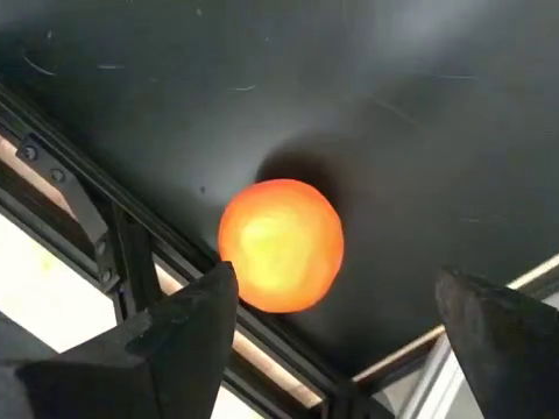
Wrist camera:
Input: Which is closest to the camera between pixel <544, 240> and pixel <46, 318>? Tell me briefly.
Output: From the camera's viewpoint, the closer of pixel <544, 240> and pixel <46, 318> is pixel <544, 240>.
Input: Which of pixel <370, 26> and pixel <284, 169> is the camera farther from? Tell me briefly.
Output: Of pixel <370, 26> and pixel <284, 169>, the one with the larger depth is pixel <284, 169>.
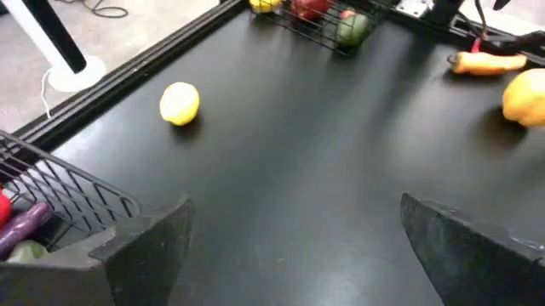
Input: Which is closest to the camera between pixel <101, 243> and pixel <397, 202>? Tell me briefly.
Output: From the camera's viewpoint, the closer of pixel <101, 243> and pixel <397, 202> is pixel <101, 243>.
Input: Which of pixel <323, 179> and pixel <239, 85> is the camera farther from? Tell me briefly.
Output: Of pixel <323, 179> and pixel <239, 85>, the one with the larger depth is pixel <239, 85>.
